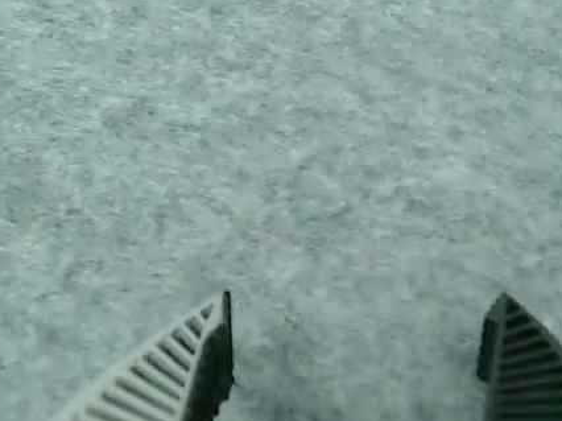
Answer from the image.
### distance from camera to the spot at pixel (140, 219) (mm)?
It's about 189 millimetres away.

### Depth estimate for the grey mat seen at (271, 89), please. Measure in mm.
The camera is 225 millimetres from the grey mat seen at (271, 89).

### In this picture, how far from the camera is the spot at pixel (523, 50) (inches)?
About 10.1 inches.

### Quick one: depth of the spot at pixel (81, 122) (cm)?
Roughly 20.5 centimetres from the viewpoint.

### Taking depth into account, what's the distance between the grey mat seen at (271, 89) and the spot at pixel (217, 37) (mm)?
~33 millimetres

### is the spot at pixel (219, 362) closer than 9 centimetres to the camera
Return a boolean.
False

